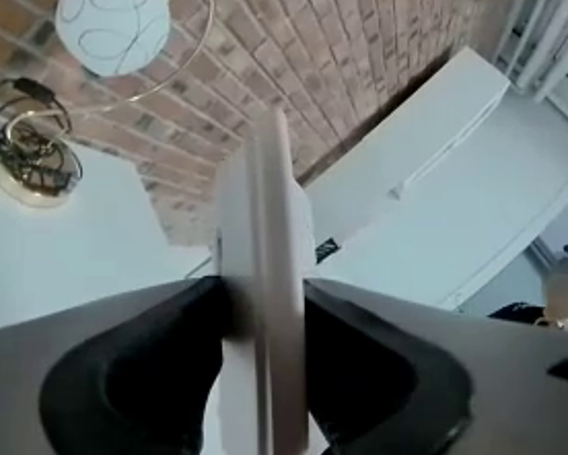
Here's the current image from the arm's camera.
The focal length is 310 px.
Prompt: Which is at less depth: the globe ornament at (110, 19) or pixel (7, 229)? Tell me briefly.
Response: Should be the globe ornament at (110, 19).

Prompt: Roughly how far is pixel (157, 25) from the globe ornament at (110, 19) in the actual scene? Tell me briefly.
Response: The distance is about 6.1 cm.

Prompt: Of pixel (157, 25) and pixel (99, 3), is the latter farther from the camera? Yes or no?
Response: No.

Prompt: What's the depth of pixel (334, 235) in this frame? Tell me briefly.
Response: Looks like 136.5 cm.

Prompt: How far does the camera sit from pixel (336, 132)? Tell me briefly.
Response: I'd say 125.6 cm.

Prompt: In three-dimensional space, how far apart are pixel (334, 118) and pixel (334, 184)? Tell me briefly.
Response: I get 32.6 cm.

